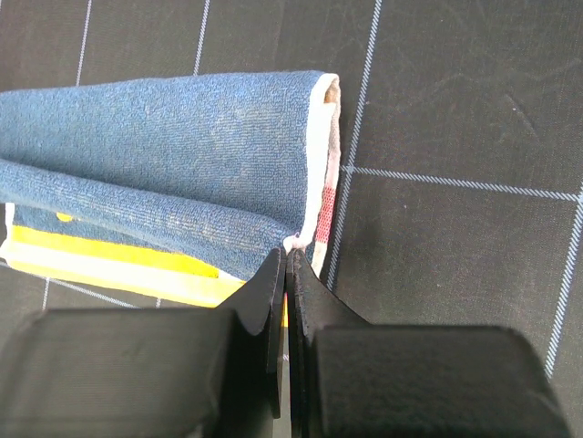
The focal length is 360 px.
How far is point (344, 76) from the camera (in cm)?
19.3
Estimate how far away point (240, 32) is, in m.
0.22
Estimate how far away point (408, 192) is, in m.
0.18
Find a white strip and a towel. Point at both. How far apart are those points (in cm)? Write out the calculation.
White strip: at (369, 57), depth: about 18.8 cm
Towel: at (241, 172), depth: about 19.9 cm
Gap across the image: about 9.2 cm
Depth gap = 19.9 - 18.8 = 1.1 cm
Distance = sqrt(gap across the image^2 + depth gap^2) = sqrt(9.2^2 + 1.1^2) = 9.3 cm
